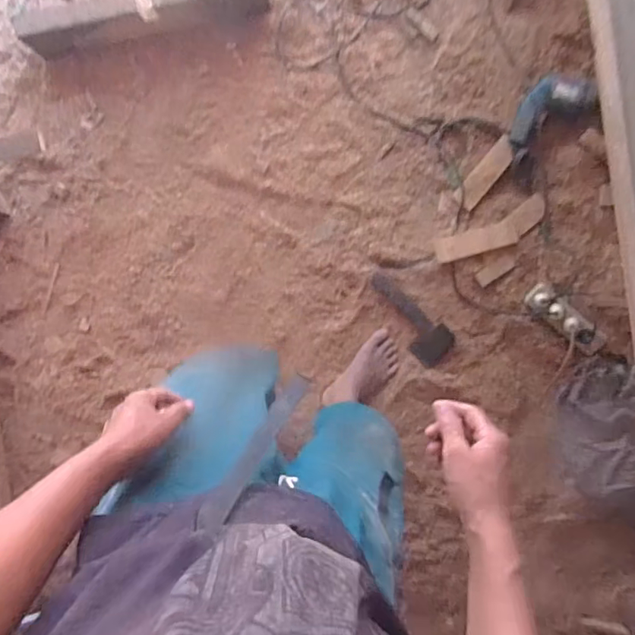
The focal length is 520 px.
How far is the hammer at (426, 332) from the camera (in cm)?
132.6
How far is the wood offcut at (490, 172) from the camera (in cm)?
127.1
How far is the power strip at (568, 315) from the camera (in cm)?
125.1
